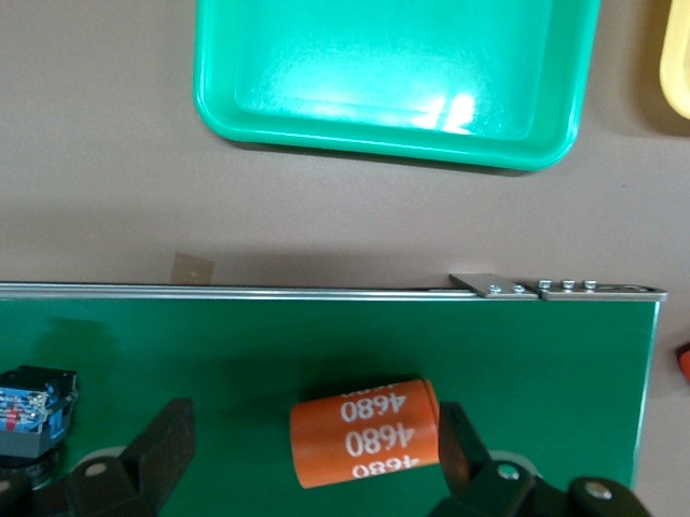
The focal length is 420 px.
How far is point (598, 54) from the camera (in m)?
0.29
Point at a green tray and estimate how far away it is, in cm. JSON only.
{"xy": [468, 81], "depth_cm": 29.1}
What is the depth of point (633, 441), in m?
0.27
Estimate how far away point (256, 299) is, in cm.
23.9
